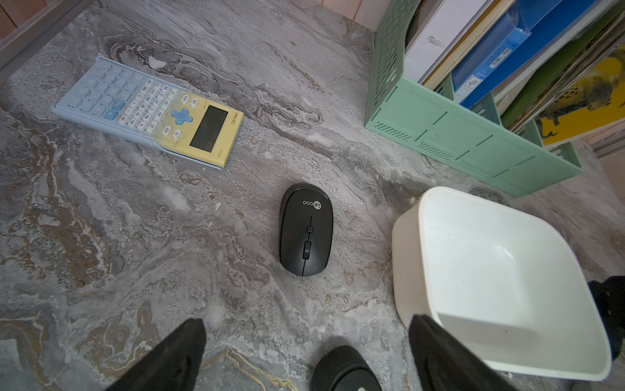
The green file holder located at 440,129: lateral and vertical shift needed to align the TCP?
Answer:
Right 192 millimeters, then up 30 millimeters
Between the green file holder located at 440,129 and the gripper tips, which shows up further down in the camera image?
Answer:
The gripper tips
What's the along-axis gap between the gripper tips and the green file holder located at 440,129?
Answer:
262 millimeters
